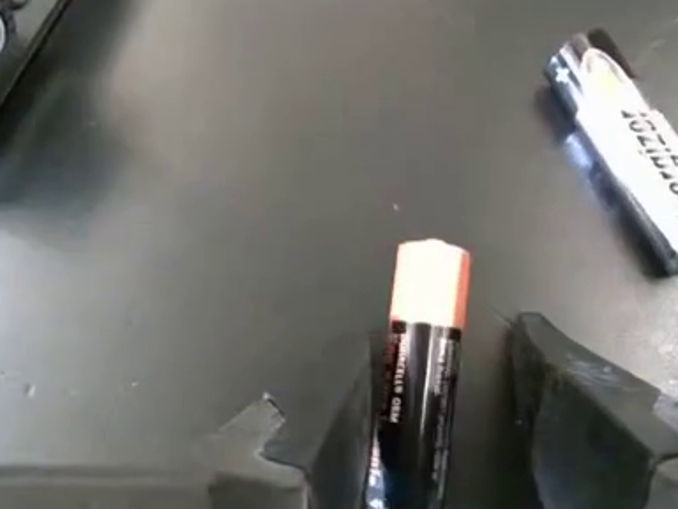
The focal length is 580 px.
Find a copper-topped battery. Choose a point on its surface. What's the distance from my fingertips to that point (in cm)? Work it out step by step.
Where the fingertips would meet: at (438, 355), depth: about 10.9 cm
Copper-topped battery: at (414, 396), depth: about 9.3 cm
Ahead = object depth - fingertip depth = 9.3 - 10.9 = -1.6 cm
Right of the fingertips: about -0.6 cm
Down from the fingertips: about 0.4 cm
Distance = sqrt(ahead^2 + right^2 + down^2) = sqrt((-1.6)^2 + (-0.6)^2 + 0.4^2) = 1.8 cm
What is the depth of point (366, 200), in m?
0.108
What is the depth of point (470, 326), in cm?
10.2
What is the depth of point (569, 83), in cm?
10.5
